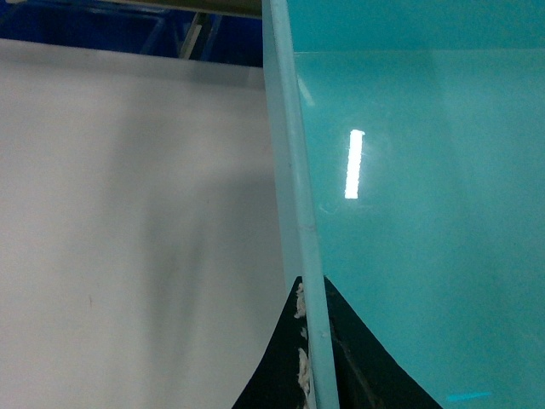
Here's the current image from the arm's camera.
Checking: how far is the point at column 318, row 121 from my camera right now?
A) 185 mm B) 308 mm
A
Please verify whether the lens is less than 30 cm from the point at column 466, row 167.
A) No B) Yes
B
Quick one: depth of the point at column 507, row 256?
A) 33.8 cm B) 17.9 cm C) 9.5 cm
B
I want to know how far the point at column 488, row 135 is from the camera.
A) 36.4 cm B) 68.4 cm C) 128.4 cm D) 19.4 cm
D
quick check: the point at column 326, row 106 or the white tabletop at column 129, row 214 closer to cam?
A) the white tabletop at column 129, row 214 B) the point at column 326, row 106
B
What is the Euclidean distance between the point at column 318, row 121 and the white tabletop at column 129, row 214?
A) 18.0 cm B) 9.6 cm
A
